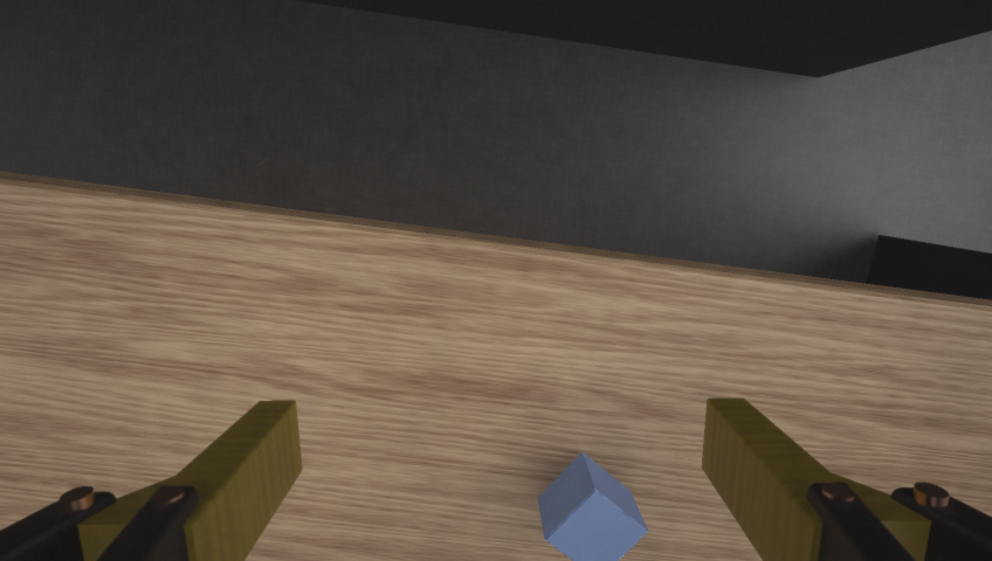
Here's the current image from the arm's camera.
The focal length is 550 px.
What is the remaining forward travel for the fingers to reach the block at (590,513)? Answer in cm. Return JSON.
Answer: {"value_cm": 8.1}
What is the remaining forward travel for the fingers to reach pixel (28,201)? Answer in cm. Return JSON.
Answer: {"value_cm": 10.8}
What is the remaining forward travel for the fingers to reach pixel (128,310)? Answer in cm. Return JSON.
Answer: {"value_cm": 10.8}
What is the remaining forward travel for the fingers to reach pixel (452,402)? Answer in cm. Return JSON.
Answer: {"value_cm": 11.1}
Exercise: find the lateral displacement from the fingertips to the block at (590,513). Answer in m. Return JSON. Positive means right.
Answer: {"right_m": 0.038}
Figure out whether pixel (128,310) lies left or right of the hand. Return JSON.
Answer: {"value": "left"}
